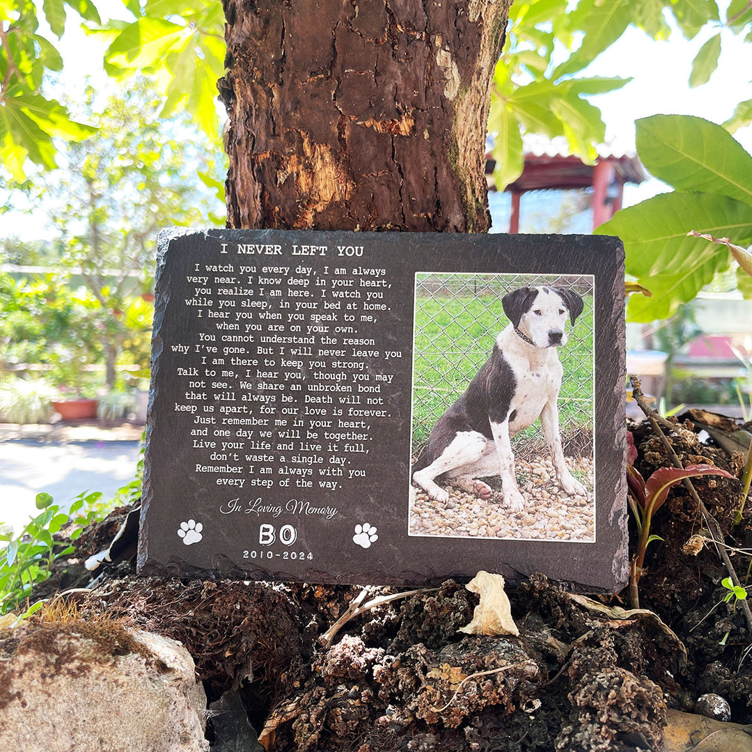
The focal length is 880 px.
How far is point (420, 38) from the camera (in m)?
0.472
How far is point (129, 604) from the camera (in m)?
0.451
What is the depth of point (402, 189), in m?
0.485
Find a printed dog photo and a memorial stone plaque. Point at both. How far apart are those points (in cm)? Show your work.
Printed dog photo: at (503, 408), depth ~ 46.2 cm
Memorial stone plaque: at (386, 406), depth ~ 45.6 cm
Offset across the image ~ 6.1 cm
Depth offset = 46.2 - 45.6 = 0.6 cm
Total distance = sqrt(offset across the image**2 + depth offset**2) = sqrt(6.1**2 + 0.6**2) = 6.1 cm
